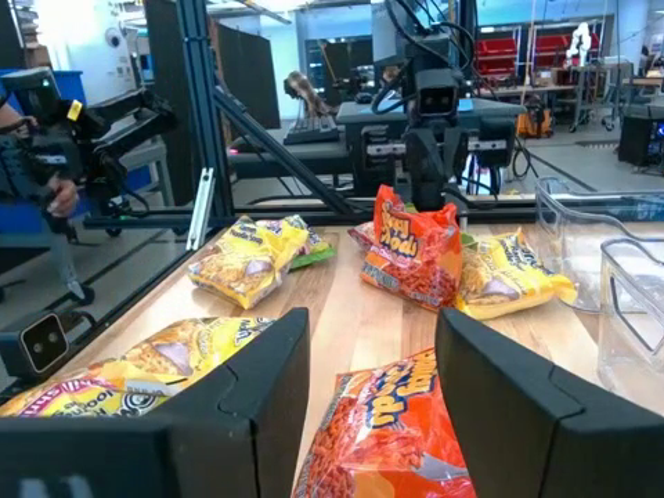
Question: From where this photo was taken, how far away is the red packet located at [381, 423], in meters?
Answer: roughly 0.25 m

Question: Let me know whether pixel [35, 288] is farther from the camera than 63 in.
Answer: yep

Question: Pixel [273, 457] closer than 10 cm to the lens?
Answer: yep

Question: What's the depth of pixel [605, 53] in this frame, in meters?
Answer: roughly 4.57 m

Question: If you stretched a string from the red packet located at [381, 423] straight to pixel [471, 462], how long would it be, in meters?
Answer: roughly 0.17 m

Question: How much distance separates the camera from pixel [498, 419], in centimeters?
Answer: roughly 7 cm

